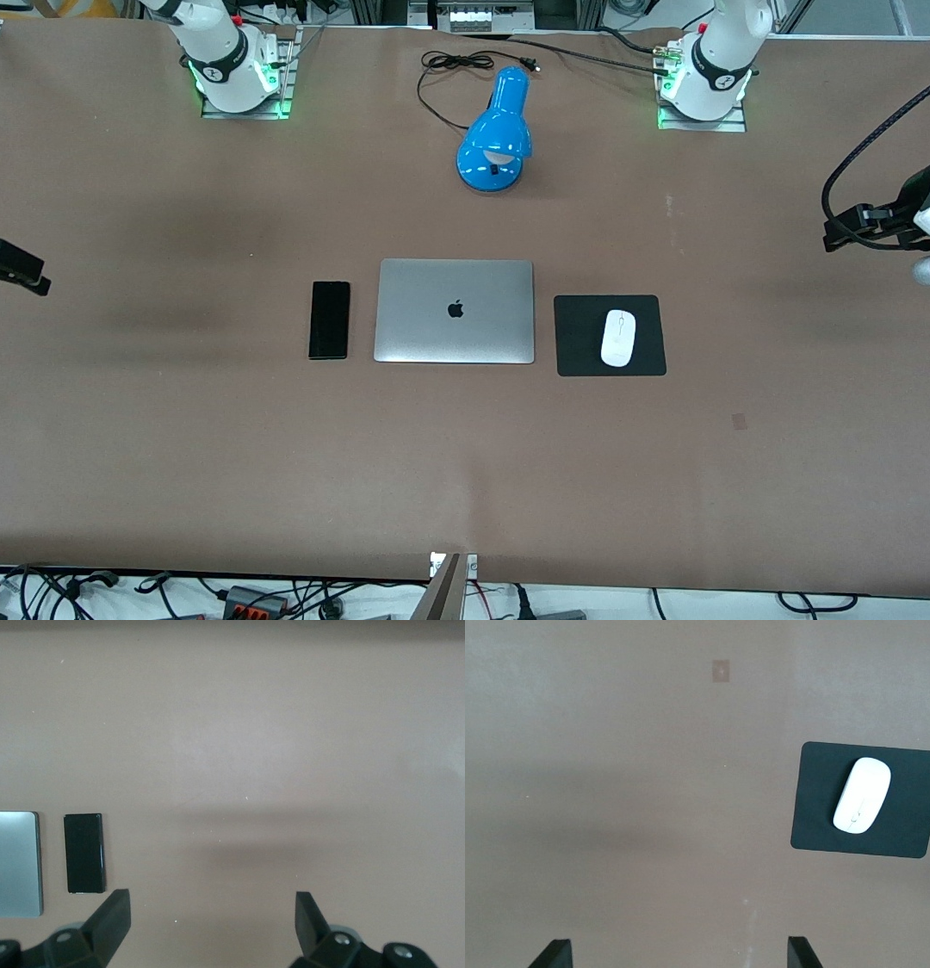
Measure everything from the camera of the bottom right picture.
What's the mouse at (862,794)'s width? 5.9 cm
Actual length of the mouse at (862,794), please. 11.1 cm
